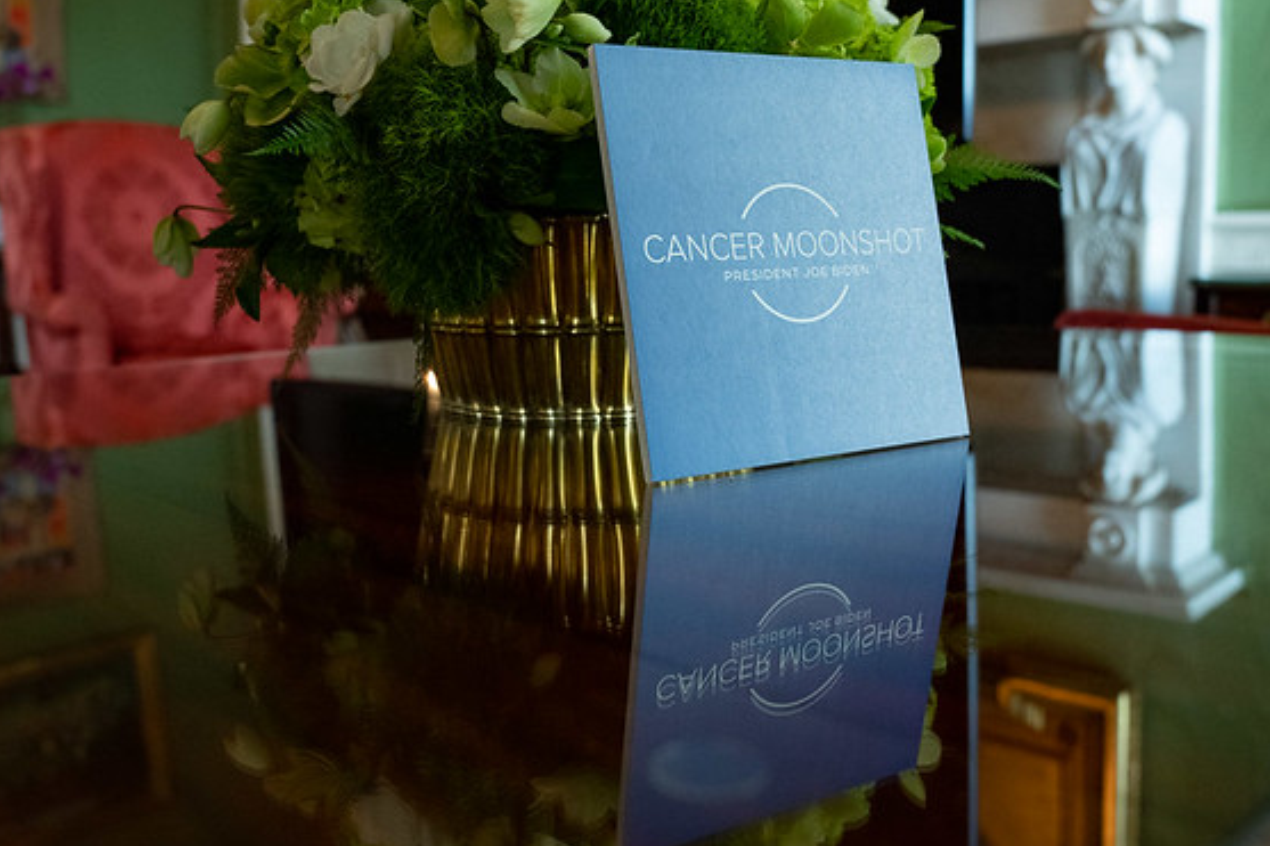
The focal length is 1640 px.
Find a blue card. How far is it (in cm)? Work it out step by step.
Location: (774, 256)
Endpoints: (714, 55), (833, 452)
Span in the image = √((833 - 714)² + (452 - 55)²) = 414 px
Physical span ≈ 15.9 cm
Depth = focal length · physical span / span in the image = 1640 · 15.9 / 414 = 63.0 cm
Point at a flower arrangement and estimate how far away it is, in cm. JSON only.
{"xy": [498, 69], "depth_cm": 62.2}
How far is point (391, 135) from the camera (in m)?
0.636
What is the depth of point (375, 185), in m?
0.649
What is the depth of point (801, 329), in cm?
62.6
